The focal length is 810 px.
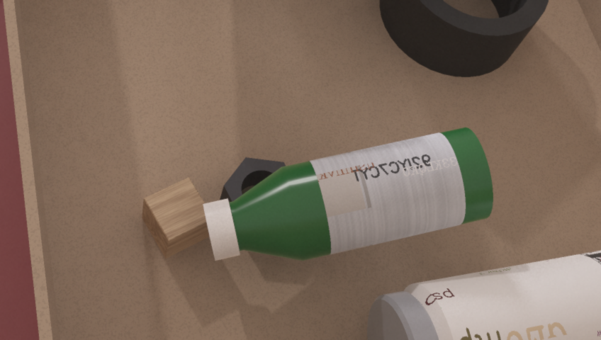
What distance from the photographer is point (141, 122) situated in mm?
483

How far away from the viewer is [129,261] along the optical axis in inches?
17.46

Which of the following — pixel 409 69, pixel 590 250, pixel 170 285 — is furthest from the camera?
pixel 409 69

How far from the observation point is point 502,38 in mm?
512

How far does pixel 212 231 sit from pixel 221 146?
0.303 feet

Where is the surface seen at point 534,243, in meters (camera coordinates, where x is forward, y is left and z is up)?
(0.502, -0.144, -0.045)

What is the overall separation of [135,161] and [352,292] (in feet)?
0.481

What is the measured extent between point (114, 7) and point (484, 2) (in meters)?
0.259

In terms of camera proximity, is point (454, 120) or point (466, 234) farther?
point (454, 120)

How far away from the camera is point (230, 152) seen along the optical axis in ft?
1.595

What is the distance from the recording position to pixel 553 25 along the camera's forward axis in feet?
1.923

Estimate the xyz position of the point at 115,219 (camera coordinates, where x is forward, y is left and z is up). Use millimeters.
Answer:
(453, 103, -28)

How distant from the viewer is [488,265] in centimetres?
48.8

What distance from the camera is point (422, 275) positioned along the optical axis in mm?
476

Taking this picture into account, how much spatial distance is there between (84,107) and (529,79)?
296mm

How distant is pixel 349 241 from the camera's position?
41.2 centimetres

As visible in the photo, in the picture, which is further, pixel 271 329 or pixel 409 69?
pixel 409 69

